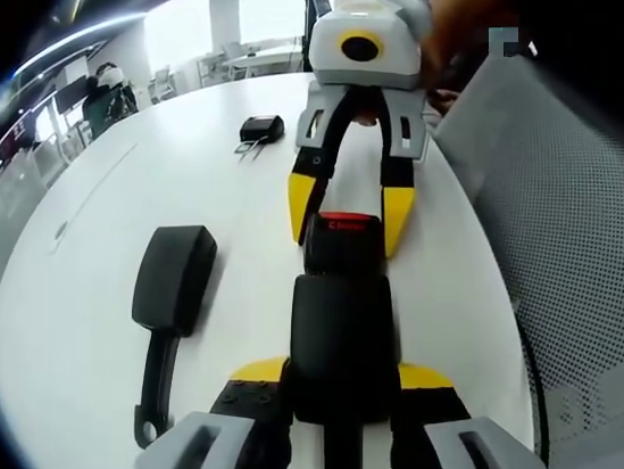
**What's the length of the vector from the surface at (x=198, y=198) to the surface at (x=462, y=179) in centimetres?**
29.9 cm

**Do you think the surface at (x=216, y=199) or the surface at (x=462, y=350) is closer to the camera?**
the surface at (x=462, y=350)

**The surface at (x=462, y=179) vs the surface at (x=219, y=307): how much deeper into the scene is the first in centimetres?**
9.4 cm

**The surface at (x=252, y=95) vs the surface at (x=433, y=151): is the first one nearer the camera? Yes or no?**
no

